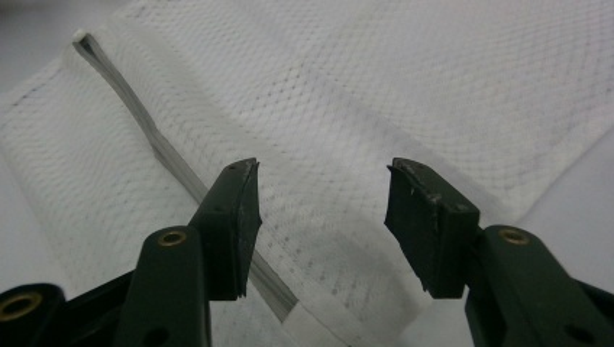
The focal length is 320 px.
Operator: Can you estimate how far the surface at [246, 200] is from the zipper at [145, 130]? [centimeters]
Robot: 13.7 centimeters
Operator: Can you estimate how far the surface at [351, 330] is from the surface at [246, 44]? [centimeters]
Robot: 18.7 centimeters
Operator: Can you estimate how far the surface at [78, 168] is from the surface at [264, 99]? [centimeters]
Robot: 11.9 centimeters
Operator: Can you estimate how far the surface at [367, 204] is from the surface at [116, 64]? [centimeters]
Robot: 19.9 centimeters
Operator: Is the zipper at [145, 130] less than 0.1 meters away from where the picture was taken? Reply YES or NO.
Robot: NO
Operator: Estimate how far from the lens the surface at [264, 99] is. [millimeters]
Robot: 193 millimeters
